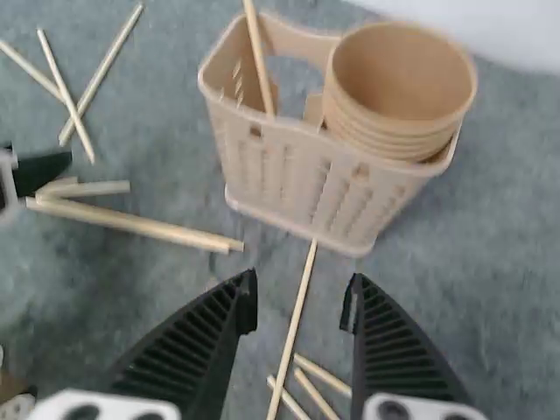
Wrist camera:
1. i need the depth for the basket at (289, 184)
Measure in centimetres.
27.8 cm
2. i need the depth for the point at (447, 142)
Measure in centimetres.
21.4 cm
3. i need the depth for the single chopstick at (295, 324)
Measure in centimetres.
32.2 cm
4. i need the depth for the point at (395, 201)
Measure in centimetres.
24.6 cm
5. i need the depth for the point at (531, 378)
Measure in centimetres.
31.7 cm
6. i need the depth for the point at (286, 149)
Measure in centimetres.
23.3 cm
